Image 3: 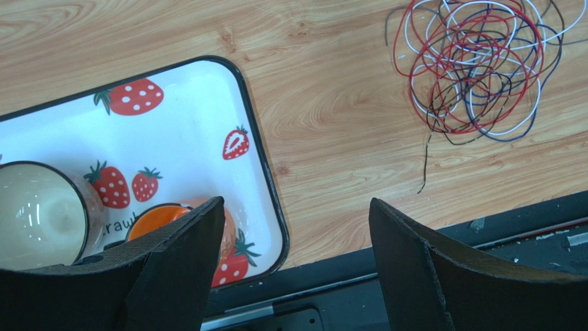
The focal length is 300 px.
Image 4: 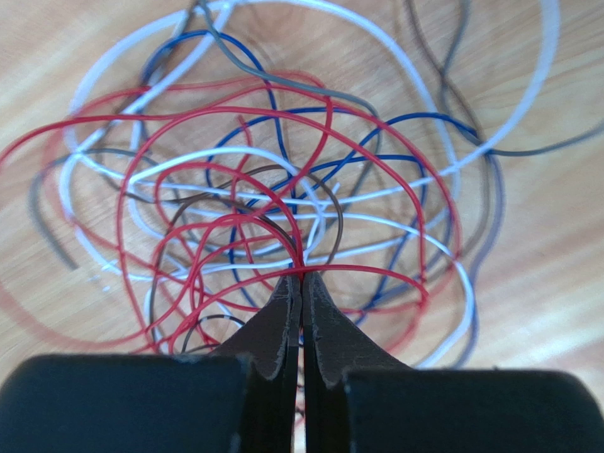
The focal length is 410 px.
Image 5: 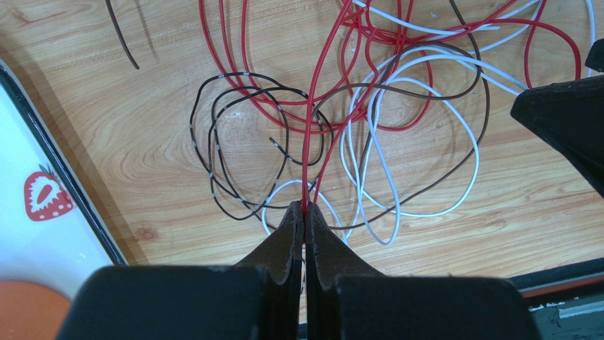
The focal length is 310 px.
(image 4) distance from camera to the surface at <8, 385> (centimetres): 3
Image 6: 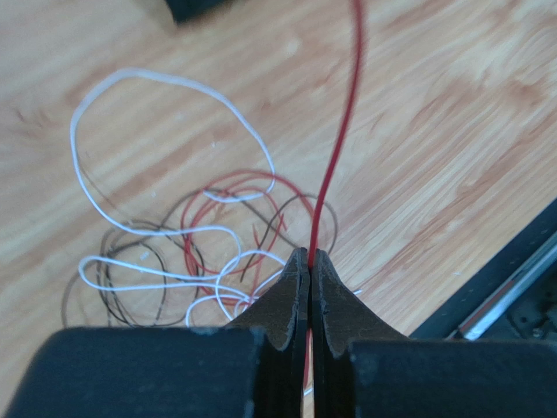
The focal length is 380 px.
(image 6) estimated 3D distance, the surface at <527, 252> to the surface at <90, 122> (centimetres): 45
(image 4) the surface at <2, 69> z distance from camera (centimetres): 16
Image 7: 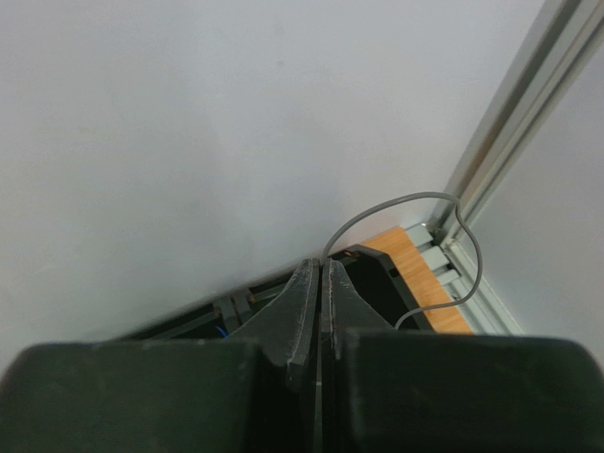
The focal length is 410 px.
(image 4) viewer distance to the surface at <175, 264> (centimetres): 19
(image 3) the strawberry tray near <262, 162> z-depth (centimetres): 34
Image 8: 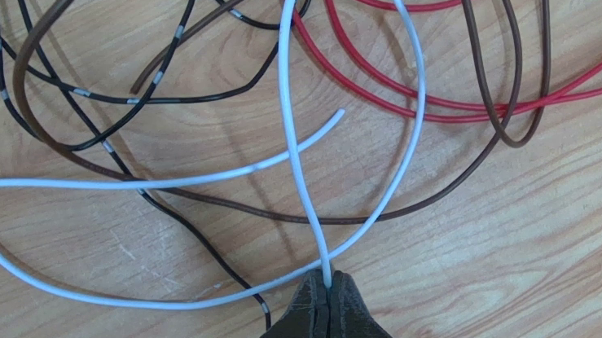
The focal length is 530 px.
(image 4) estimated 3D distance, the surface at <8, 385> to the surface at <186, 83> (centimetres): 15
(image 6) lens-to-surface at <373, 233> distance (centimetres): 36
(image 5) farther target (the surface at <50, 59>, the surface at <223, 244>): surface at <223, 244>
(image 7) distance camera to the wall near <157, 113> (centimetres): 18
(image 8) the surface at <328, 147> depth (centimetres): 15
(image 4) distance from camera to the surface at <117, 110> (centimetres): 17
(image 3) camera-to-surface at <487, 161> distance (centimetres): 36
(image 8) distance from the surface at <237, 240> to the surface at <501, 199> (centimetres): 8
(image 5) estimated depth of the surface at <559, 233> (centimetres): 24
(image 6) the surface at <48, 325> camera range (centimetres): 32
